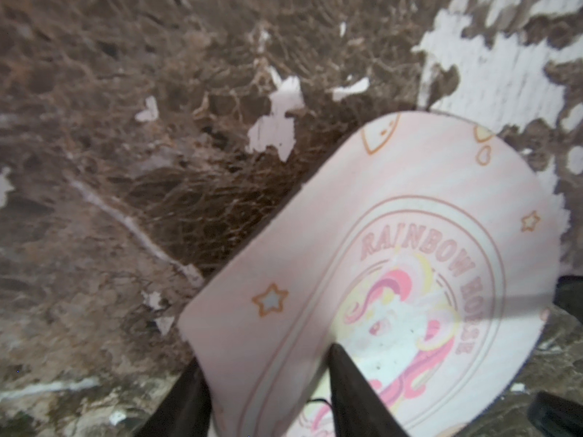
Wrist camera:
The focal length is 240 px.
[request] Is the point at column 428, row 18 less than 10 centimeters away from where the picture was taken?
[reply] yes
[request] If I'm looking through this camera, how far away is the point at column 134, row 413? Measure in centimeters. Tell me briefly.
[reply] 9.8 centimeters.
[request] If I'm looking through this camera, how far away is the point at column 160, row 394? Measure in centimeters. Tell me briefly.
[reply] The point at column 160, row 394 sits about 9.7 centimeters away.
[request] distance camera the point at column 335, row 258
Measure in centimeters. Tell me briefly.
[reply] The camera is 8.5 centimeters from the point at column 335, row 258.
